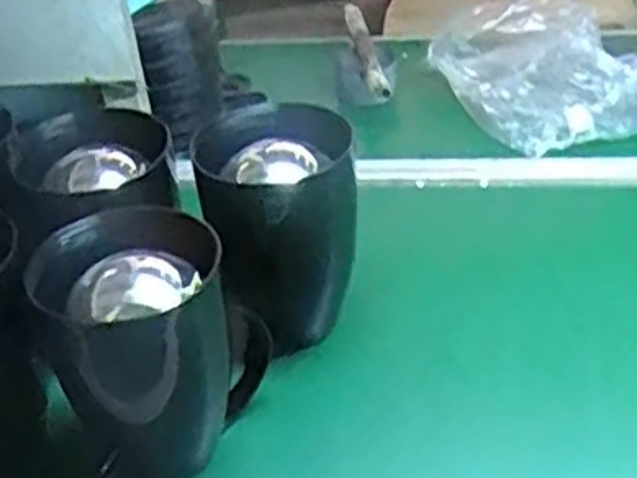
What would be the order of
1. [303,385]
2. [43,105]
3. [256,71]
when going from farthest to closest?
[256,71]
[43,105]
[303,385]

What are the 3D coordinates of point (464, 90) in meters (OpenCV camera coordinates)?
(0.178, -0.181, 1.142)

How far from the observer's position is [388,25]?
1.710 meters

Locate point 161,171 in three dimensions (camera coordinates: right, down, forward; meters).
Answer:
(-0.127, -0.055, 0.747)

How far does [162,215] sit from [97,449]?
0.186 m

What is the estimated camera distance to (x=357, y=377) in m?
0.777

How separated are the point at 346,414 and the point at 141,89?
1.531 feet

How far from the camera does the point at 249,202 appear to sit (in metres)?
0.710

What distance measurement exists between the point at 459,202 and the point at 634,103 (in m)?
0.243

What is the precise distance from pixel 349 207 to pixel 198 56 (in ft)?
1.297

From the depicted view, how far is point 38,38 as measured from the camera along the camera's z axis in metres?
0.969

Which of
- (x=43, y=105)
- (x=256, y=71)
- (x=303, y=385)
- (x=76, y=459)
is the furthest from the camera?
(x=256, y=71)

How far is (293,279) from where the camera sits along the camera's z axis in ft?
2.522

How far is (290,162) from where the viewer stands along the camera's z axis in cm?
75.5

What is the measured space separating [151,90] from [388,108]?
29.1cm

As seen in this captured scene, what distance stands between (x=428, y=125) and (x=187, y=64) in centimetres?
30.8

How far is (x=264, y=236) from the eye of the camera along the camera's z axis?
735 millimetres

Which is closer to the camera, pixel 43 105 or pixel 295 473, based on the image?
pixel 295 473

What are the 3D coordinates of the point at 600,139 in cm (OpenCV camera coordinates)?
(31.3, -11.0, 103.9)

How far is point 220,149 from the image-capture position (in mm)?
766

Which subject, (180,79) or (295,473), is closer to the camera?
(295,473)

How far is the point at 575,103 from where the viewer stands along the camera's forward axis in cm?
105.4

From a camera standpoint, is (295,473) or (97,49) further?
(97,49)
